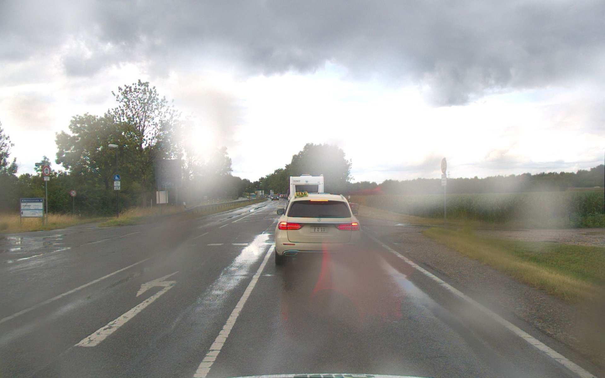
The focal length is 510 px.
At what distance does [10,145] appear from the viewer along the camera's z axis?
51937mm

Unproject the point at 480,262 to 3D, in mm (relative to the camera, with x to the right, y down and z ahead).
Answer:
(4060, 1717, 11930)

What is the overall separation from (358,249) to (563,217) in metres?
24.0

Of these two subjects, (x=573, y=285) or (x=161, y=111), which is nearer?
(x=573, y=285)

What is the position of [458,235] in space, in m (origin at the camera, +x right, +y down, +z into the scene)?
(5.91, 1.84, 19.86)

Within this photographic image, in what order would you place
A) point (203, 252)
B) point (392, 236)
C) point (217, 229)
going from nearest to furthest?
point (203, 252)
point (392, 236)
point (217, 229)

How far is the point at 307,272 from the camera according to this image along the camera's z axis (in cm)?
970

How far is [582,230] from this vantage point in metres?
25.3

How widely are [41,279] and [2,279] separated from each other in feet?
2.64

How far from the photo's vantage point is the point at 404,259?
1150cm

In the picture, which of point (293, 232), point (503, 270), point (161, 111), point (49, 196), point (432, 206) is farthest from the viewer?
point (49, 196)

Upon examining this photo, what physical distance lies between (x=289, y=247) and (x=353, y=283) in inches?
68.2

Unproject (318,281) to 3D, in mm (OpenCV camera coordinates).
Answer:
(207, 1701, 9524)

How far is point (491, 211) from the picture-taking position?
29.7 meters

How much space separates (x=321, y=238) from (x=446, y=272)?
7.93ft

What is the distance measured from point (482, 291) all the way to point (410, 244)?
7490 mm

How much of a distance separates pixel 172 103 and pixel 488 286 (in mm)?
43115

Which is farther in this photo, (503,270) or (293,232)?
(503,270)

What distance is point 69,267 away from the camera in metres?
10.8

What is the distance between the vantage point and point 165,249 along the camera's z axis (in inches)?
569

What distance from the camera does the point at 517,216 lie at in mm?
29749

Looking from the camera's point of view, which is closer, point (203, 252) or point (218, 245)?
point (203, 252)

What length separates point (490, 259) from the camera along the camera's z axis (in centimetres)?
1223
